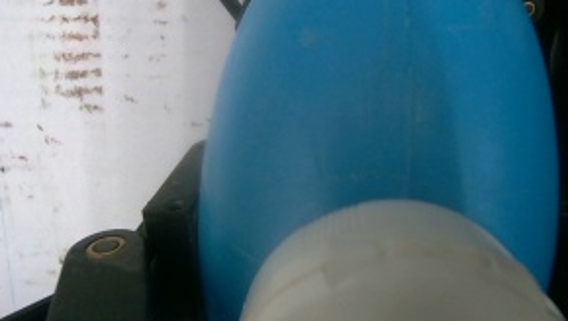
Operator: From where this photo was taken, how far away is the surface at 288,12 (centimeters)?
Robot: Approximately 7.4 centimeters.
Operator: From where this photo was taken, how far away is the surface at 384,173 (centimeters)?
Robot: Approximately 6.7 centimeters.
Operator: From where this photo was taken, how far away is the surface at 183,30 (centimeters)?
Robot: Approximately 27.7 centimeters.
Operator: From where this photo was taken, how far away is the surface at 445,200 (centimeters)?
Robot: Approximately 6.6 centimeters.
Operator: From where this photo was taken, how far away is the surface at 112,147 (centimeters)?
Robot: Approximately 29.7 centimeters.
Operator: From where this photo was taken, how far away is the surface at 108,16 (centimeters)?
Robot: Approximately 27.5 centimeters.
